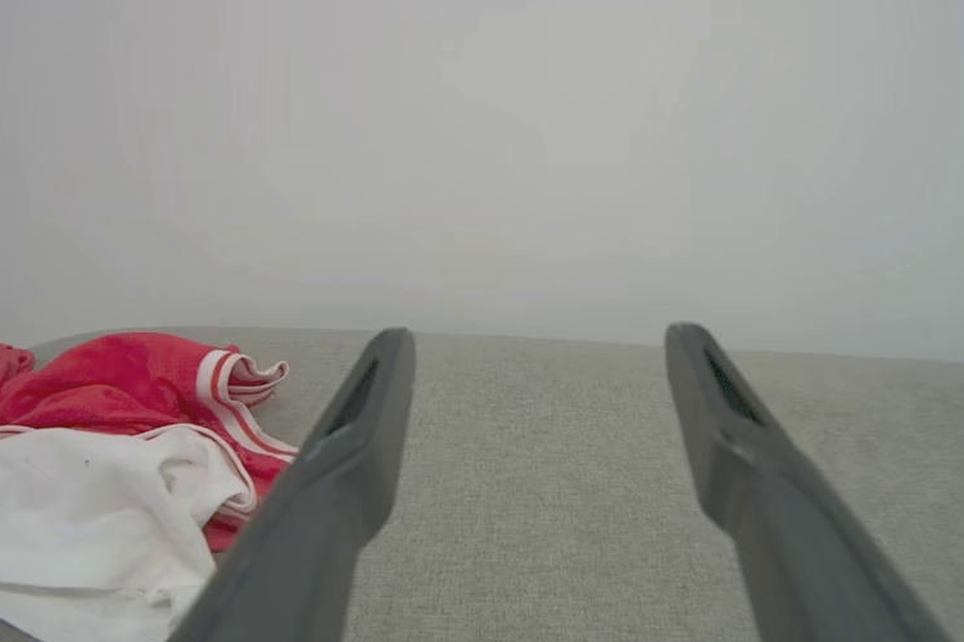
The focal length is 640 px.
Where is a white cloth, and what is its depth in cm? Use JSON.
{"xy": [59, 512], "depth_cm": 24.5}
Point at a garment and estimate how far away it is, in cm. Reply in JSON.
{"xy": [132, 384], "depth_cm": 32.5}
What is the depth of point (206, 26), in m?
0.529
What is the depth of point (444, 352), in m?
0.459
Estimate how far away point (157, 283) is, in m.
0.605
